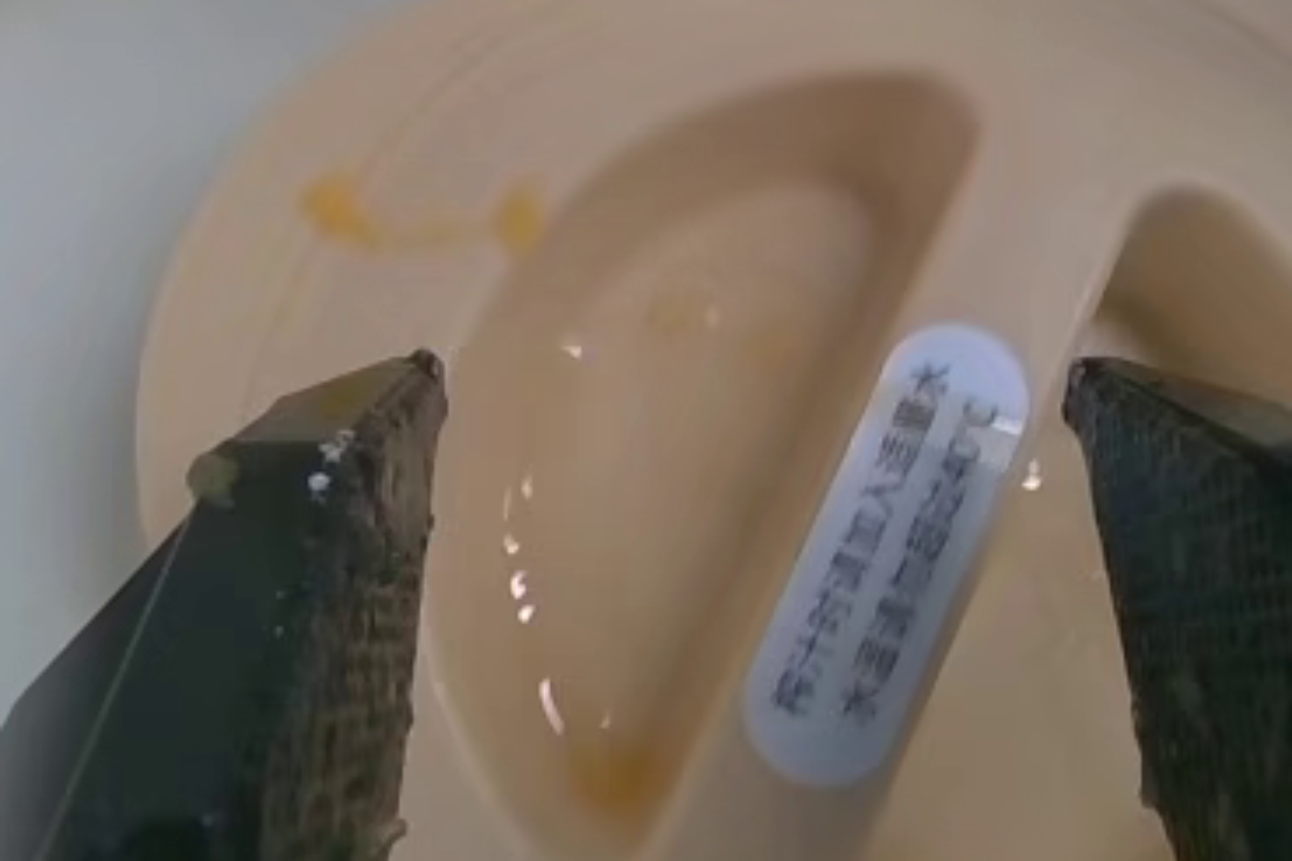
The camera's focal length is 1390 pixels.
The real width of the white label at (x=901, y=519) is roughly 0.013 m.
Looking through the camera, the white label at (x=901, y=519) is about 0.112 m away.
